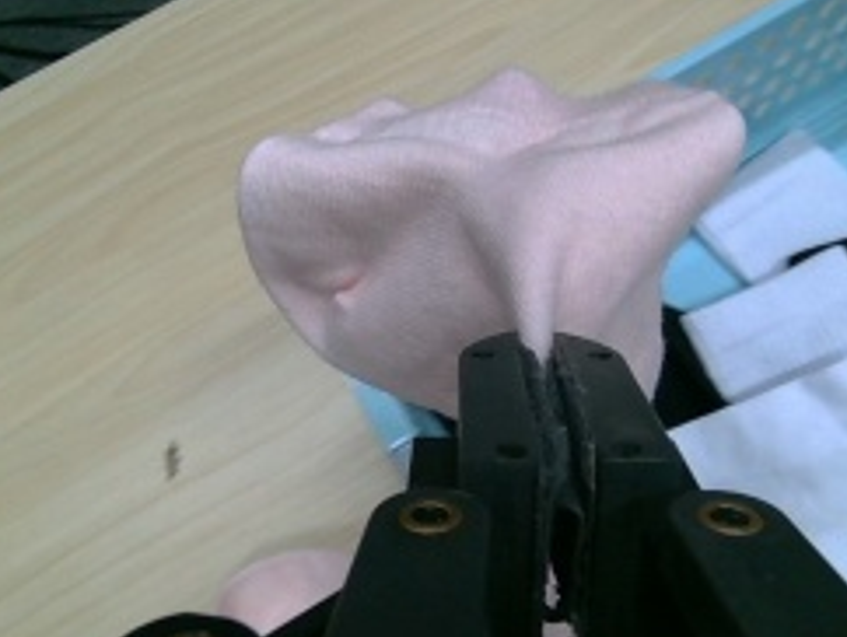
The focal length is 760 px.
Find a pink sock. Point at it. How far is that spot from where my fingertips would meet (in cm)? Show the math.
Where the fingertips would meet: at (533, 411), depth ≈ 11.4 cm
Pink sock: at (488, 204), depth ≈ 12.6 cm
Ahead = object depth − fingertip depth = 12.6 − 11.4 = 1.2 cm
Right of the fingertips ≈ -0.6 cm
Down from the fingertips ≈ -3.3 cm
Straight-line distance = √(ahead² + right² + down²) = √(1.2² + (-0.6)² + (-3.3)²) = 3.6 cm
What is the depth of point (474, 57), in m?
0.37
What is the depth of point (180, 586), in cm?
29.6
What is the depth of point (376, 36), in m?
0.38
